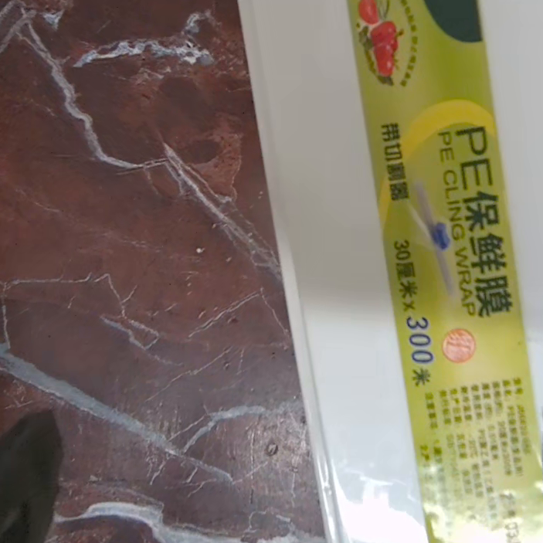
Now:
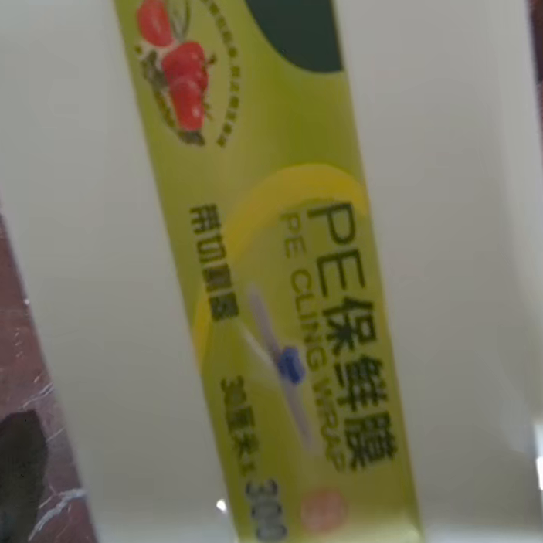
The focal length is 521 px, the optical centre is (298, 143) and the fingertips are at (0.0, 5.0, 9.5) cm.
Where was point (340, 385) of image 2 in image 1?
[473, 253]
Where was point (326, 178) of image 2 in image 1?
[468, 109]
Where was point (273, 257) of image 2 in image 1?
[432, 160]
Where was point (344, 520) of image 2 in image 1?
[473, 354]
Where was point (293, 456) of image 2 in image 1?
[440, 301]
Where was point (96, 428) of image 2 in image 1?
[316, 266]
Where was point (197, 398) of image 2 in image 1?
[378, 251]
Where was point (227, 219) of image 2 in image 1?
[404, 133]
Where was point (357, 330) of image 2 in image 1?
[486, 214]
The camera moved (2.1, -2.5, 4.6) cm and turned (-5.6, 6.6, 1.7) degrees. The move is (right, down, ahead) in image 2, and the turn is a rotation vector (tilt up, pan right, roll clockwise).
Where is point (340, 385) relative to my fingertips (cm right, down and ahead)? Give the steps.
In image 1: (473, 253)
Lens distortion: small
With the camera's turn undone = (473, 253) rotated by (5.6, -6.6, -1.7) degrees = (409, 194)
Disparity in y = 194 − 385 = -191 px
Pixels from centre = 194 − 143 = 51 px
Depth = (focal length × move down − pixels from centre × move ahead) ÷ disparity = (521 × (-2.5) − 51 × 4.6) ÷ (-191) = (-1302.5 − 234.6) ÷ (-191) = -1537.1 ÷ (-191) = 8.0 cm
Right of the camera ≈ 0.7 cm
Down from the camera ≈ 3.5 cm
Offset = (right, down, depth) − fingertips = (0.7, 3.5, 8.0) − (0.0, 5.0, 9.5) = (0.7, -1.5, -1.5) cm
Is that point where the fingertips would close? no
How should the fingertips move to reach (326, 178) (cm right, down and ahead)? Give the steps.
In image 1: (468, 109)
Lens distortion: small
With the camera's turn undone = (468, 109) rotated by (5.6, -6.6, -1.7) degrees = (403, 55)
Disparity in y = 55 − 178 = -123 px
Pixels from centre = 55 − 143 = -88 px
Depth = (focal length × move down − pixels from centre × move ahead) ÷ disparity = (521 × (-2.5) − (-88) × 4.6) ÷ (-123) = (-1302.5 − (-404.8)) ÷ (-123) = -897.7 ÷ (-123) = 7.3 cm
Right of the camera = (x − centre x) × depth ÷ focal length = (326 − 298) × 7.3 ÷ 521 = 0.4 cm
Down from the camera = (y − centre y) × depth ÷ focal length = (178 − 143) × 7.3 ÷ 521 = 0.5 cm
Offset = (right, down, depth) − fingertips = (0.4, 0.5, 7.3) − (0.0, 5.0, 9.5) = (0.4, -4.5, -2.2) cm
Is that point where the fingertips would close? no
